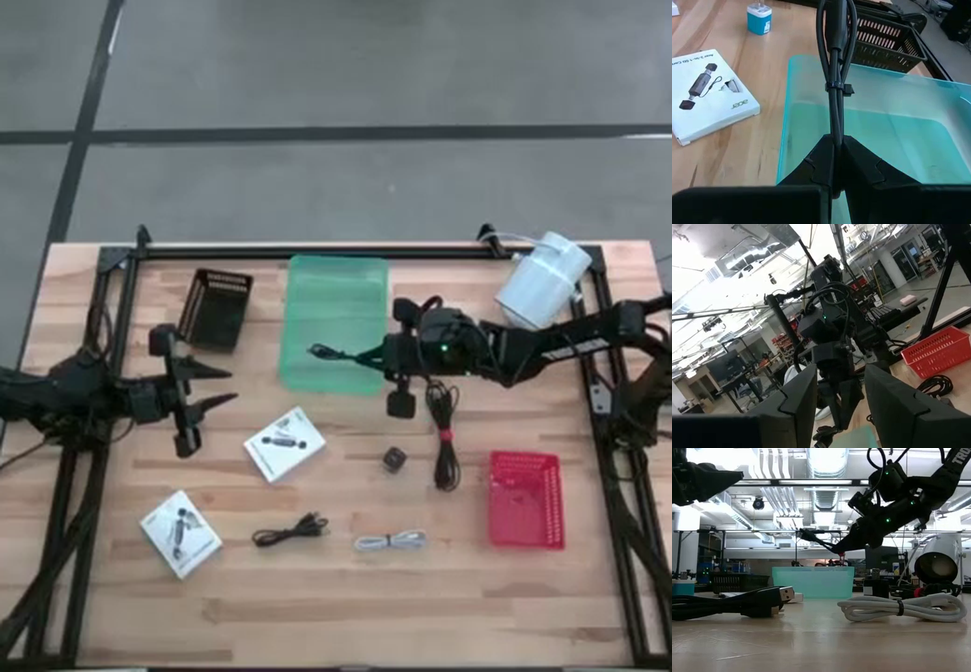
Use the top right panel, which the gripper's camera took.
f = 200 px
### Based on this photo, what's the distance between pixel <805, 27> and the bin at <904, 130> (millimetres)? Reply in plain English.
The vector from pixel <805, 27> to the bin at <904, 130> has a length of 268 mm.

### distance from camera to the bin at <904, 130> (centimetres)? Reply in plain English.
The camera sees the bin at <904, 130> at a depth of 27.9 cm.

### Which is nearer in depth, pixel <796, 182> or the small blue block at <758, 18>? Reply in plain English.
In the comparison between pixel <796, 182> and the small blue block at <758, 18>, the closer to the camera is pixel <796, 182>.

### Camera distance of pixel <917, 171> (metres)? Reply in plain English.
The z-distance from the camera to pixel <917, 171> is 0.239 m.

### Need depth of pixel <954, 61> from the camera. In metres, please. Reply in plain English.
The z-distance from the camera to pixel <954, 61> is 2.382 m.

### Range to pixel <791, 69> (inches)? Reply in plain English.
The distance between the lens and pixel <791, 69> is 8.5 in.

